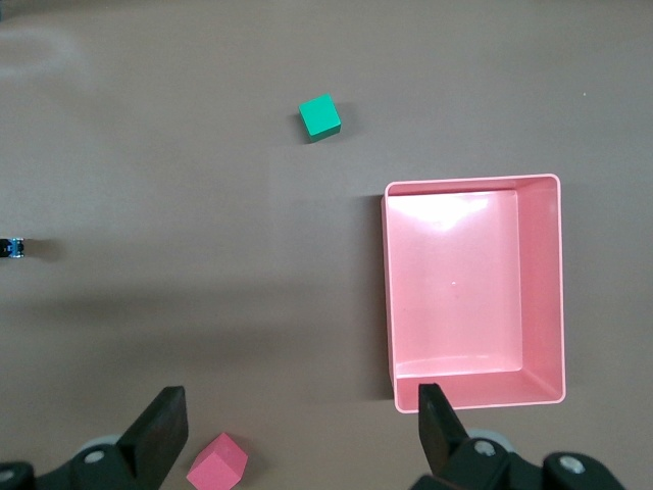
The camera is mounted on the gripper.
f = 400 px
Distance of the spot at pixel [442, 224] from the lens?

25.1 inches

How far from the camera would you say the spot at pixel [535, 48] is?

24.6 inches

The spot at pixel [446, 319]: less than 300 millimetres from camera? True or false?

false

